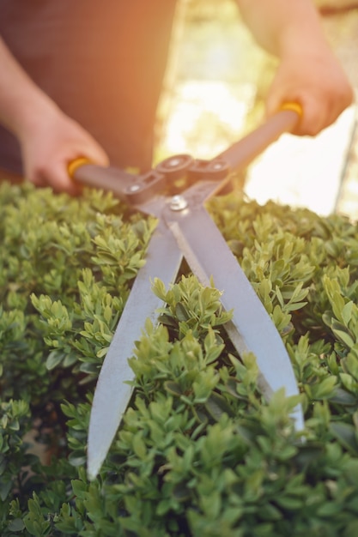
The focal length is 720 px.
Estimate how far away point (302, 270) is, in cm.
67.9
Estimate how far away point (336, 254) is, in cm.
74.4
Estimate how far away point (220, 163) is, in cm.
81.2
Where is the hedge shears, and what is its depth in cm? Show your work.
Position in the image: (203, 262)
Endpoints: (94, 476), (285, 105)
Span in the image = √((285 − 94)² + (476 − 105)²) = 417 px
True span ≈ 40.0 cm
Depth = focal length × true span ÷ span in the image = 720 × 40.0 ÷ 417 = 69.1 cm
